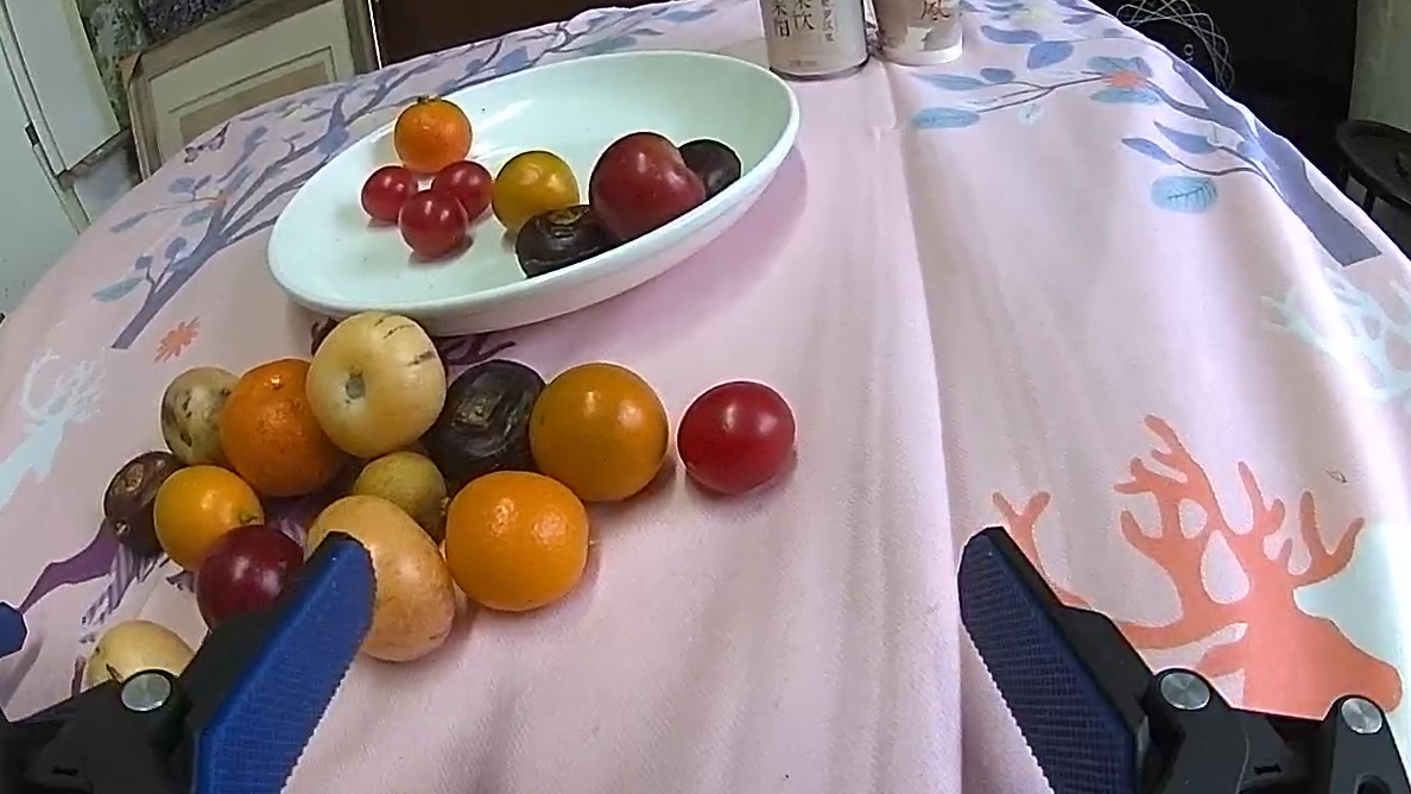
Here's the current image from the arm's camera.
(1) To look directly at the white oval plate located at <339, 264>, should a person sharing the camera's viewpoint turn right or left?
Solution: left
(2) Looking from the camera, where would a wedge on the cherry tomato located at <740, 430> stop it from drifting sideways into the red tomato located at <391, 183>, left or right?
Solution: left
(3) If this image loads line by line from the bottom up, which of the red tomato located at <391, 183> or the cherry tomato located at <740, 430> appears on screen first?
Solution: the cherry tomato
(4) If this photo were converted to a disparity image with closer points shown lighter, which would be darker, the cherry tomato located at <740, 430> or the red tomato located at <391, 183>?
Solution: the red tomato
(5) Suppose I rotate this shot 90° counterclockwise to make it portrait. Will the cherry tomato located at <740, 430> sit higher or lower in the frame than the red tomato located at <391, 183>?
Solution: higher
